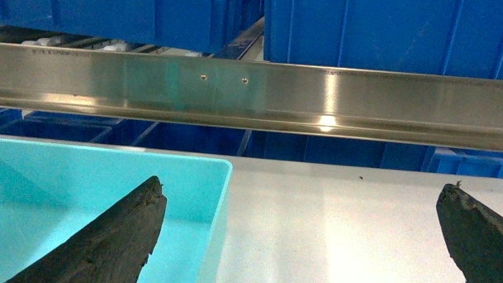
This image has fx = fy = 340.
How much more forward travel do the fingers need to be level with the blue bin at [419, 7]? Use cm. 34.7
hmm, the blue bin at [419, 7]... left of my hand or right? right
